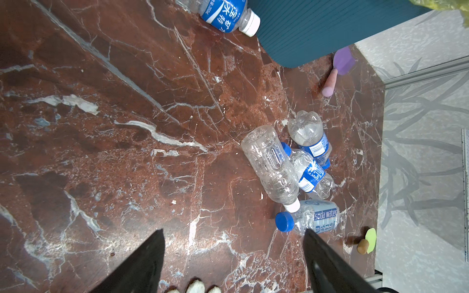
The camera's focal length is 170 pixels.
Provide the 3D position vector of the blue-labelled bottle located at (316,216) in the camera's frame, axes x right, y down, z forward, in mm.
(162, 128, 321)

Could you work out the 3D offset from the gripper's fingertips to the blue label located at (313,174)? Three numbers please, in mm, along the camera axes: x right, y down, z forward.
(165, 4, 244)

